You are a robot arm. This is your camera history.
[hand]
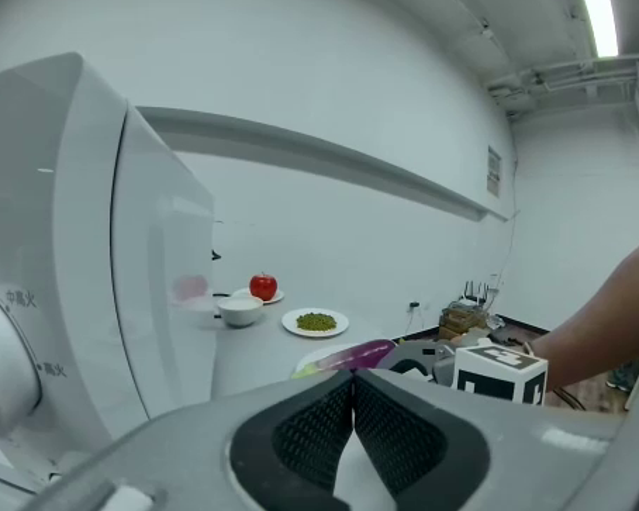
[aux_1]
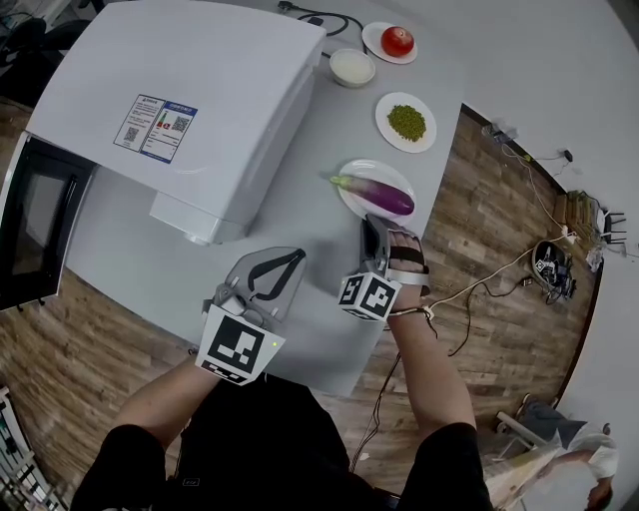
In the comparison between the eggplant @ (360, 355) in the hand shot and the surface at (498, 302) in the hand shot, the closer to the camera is the eggplant @ (360, 355) in the hand shot.
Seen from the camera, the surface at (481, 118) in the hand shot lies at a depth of 1.7 metres.
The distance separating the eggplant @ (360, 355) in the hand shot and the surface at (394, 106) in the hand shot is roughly 1.6 metres.
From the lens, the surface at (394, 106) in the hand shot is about 1.3 metres away.
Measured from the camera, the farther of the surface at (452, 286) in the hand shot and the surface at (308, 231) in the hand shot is the surface at (452, 286) in the hand shot.
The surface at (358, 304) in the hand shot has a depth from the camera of 1.5 metres.
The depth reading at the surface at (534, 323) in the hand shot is 1.9 metres.
